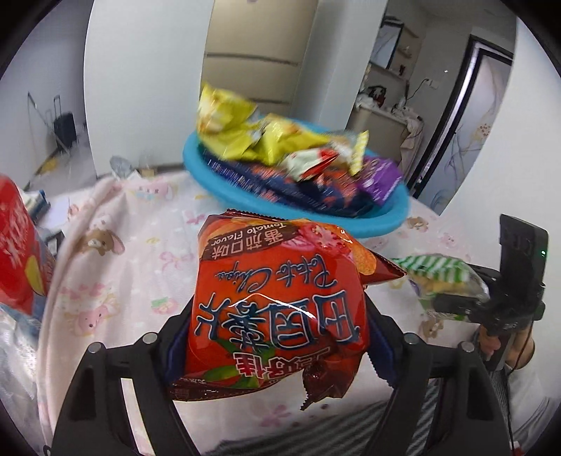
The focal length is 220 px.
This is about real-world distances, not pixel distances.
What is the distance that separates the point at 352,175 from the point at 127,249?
34.5 cm

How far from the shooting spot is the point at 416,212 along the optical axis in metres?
0.484

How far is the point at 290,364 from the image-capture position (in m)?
0.079

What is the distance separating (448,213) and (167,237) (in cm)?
84.5

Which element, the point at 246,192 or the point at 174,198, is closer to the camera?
the point at 246,192

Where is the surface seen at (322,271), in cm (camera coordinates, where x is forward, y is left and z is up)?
(9.5, -1.8, -1.5)

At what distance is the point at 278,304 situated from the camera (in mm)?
84

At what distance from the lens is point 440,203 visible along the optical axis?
1764 millimetres

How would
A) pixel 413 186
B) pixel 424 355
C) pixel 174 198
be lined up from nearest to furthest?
pixel 424 355
pixel 174 198
pixel 413 186

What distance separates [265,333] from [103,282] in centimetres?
23.9

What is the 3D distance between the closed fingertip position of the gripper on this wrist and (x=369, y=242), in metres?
0.274

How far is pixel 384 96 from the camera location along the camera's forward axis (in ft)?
5.142

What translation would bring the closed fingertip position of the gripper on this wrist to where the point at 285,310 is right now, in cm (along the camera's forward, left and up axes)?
(-4.8, -0.2, 0.6)

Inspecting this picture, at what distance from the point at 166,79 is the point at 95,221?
1.484 meters

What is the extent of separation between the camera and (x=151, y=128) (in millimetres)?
1290

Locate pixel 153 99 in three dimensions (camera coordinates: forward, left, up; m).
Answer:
(1.131, 0.929, 1.000)

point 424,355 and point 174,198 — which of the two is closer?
point 424,355

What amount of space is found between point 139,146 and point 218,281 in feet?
6.019

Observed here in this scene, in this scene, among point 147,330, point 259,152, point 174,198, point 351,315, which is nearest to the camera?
point 351,315

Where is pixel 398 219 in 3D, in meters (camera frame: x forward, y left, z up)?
(0.242, -0.148, 0.022)

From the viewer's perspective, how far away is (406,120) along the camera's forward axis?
4.775 ft

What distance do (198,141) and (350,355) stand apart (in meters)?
0.303

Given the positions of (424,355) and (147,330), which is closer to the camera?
(424,355)

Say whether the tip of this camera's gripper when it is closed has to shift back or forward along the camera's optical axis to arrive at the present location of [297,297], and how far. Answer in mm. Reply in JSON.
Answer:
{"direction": "back", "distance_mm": 45}

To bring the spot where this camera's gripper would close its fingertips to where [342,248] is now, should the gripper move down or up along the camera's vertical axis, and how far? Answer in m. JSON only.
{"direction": "up", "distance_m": 0.029}

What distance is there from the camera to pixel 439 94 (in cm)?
129.7

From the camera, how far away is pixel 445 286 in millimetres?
148
